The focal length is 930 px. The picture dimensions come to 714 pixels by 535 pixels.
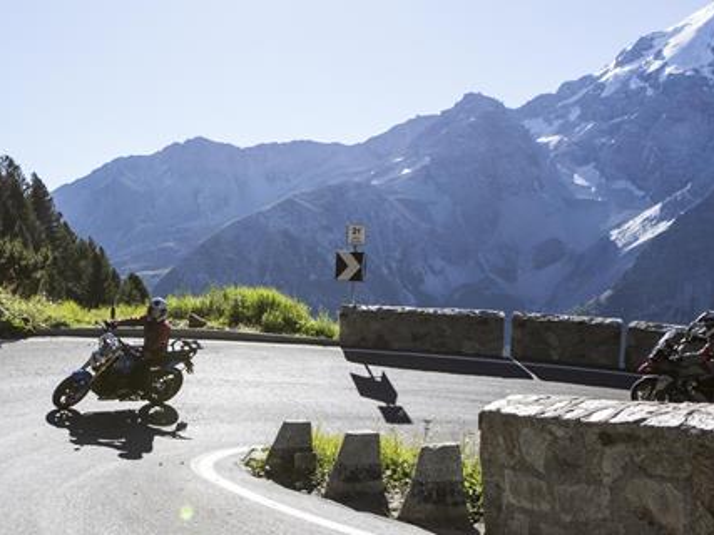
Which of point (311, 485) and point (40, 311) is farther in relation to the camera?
point (40, 311)

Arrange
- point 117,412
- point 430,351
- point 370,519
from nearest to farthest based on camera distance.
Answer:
point 370,519, point 117,412, point 430,351

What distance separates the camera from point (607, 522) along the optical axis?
5399 mm

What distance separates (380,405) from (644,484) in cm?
776

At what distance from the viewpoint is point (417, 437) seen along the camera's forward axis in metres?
10.4

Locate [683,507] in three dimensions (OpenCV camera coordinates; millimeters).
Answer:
(1701, 1254, 4938)

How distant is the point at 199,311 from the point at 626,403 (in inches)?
708

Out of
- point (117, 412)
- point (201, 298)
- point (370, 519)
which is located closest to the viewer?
point (370, 519)

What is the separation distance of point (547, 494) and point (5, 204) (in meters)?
73.0

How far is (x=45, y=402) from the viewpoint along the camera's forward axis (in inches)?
463

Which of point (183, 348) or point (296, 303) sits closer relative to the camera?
point (183, 348)

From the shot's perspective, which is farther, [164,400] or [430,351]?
[430,351]

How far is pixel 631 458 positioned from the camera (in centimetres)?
524

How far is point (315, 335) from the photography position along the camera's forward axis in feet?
69.3

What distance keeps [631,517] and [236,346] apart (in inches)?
532

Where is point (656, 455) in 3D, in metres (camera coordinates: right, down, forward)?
(1.61, 1.01, 5.07)

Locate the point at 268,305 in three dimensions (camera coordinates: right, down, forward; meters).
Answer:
(-2.12, 0.90, 22.18)

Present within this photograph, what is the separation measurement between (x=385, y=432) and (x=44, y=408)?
421 cm

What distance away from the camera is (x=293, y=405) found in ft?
41.0

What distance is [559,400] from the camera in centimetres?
607

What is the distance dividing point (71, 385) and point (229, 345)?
720cm

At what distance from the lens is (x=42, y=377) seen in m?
13.6

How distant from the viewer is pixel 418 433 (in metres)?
10.8
